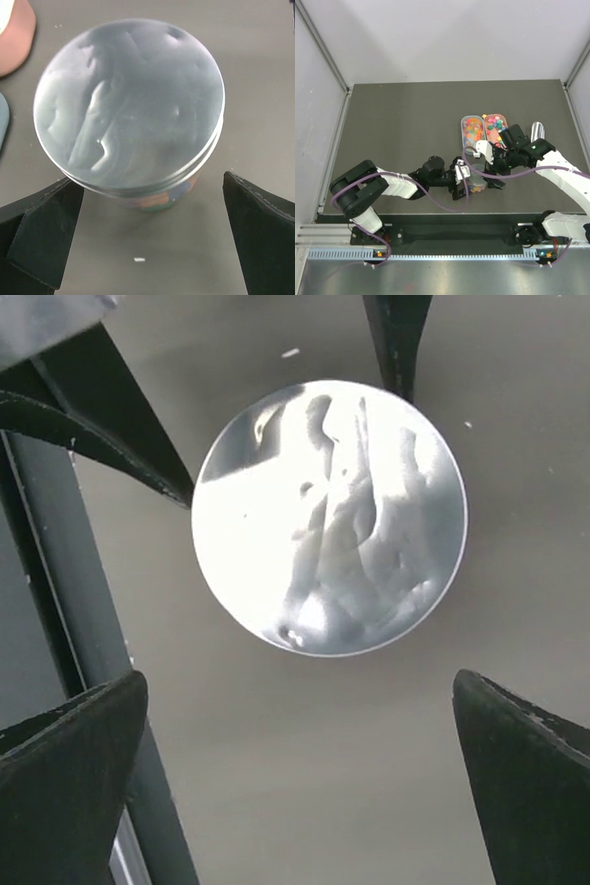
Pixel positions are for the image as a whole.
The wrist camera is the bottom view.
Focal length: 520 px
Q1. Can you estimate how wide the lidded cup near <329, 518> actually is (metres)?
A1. Around 0.084 m.

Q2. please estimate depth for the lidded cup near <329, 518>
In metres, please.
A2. Around 0.155 m.

